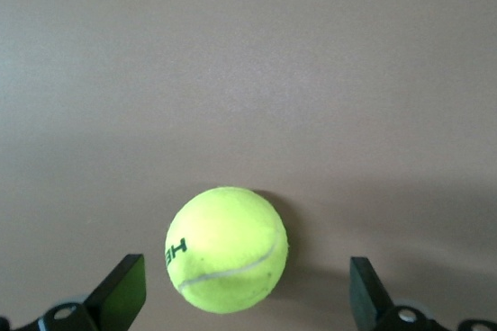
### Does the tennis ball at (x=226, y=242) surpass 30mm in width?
Yes

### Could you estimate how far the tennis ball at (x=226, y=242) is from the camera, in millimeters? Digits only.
161

